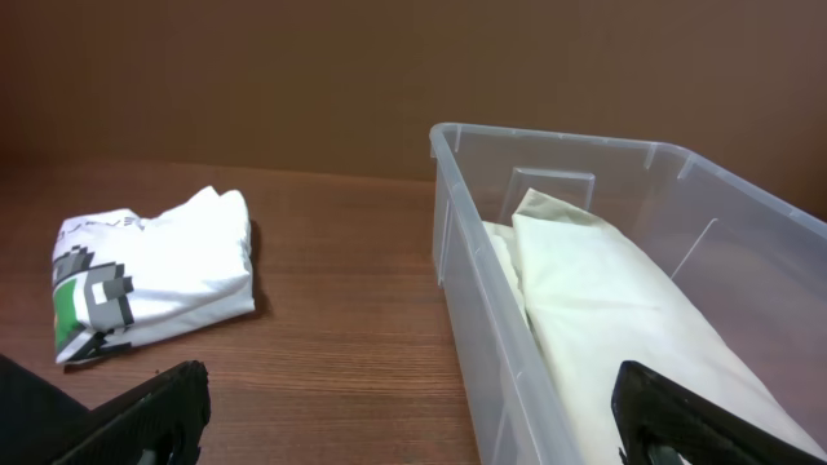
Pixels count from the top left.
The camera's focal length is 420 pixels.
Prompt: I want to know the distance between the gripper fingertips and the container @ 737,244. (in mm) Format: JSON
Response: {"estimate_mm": 374}

